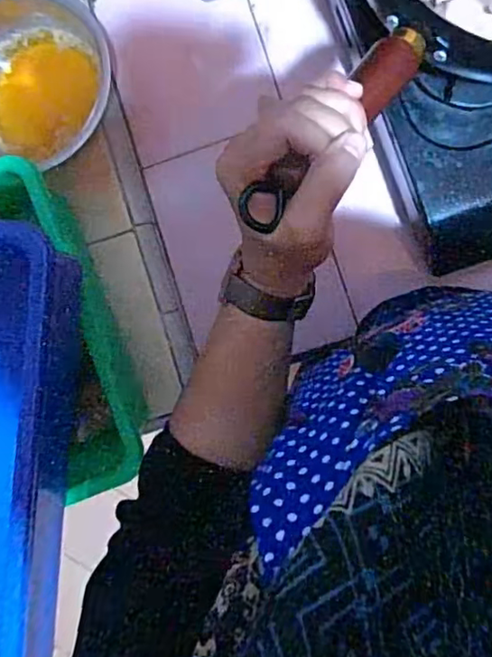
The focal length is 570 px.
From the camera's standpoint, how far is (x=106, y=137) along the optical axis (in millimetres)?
611

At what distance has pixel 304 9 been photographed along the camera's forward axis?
2.072 feet

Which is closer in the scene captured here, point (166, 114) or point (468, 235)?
point (468, 235)

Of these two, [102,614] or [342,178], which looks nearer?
[342,178]

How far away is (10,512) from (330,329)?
42.5 cm

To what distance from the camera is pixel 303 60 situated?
0.598m

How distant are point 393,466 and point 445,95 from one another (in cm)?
37.8

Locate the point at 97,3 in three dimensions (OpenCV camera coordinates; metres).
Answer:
(-0.176, -0.386, 0.614)

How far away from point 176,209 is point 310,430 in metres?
0.406

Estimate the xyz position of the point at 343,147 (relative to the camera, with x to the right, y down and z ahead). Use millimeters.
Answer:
(50, -92, 272)

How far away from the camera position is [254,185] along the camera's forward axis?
293mm

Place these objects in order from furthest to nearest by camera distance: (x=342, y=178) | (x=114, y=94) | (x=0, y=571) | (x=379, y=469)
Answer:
(x=0, y=571) → (x=114, y=94) → (x=342, y=178) → (x=379, y=469)

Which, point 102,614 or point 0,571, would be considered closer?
point 102,614

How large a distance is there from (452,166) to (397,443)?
13.33 inches

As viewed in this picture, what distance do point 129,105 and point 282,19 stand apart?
0.208 metres

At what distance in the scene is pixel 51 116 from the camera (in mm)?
601

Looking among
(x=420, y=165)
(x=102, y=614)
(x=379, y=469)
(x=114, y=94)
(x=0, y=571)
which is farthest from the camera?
(x=0, y=571)

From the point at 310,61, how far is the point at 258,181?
1.281ft

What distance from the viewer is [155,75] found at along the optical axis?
0.630 metres

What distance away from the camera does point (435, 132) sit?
484 mm

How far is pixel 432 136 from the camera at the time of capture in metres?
0.486

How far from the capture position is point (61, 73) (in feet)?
1.948

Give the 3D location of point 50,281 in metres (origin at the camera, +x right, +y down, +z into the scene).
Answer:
(-0.199, -0.053, 0.584)
